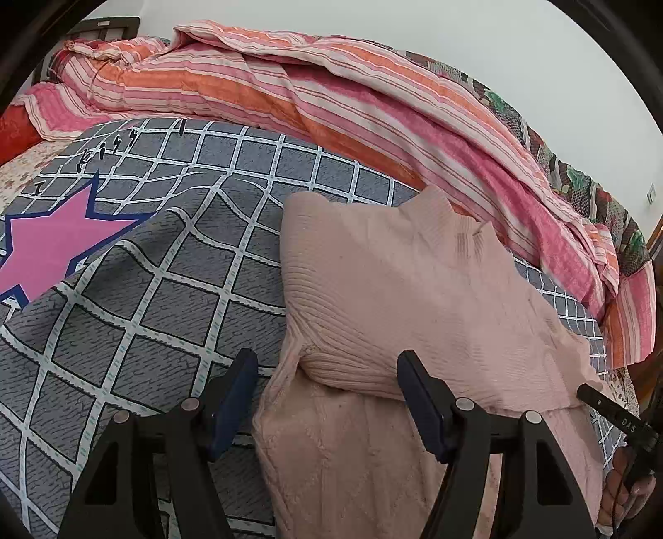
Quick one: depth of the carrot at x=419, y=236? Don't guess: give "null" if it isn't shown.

null

Find a pale pink knit sweater. Give the pixel, then the depth in inches. Don't guess: give "null" if it isn't shown.

x=394, y=290, 6.5 in

Find the grey checked sheet. Give the pixel, then the depth in inches. Don't guess: give "null" if it isn't shown.

x=165, y=290, 4.7 in

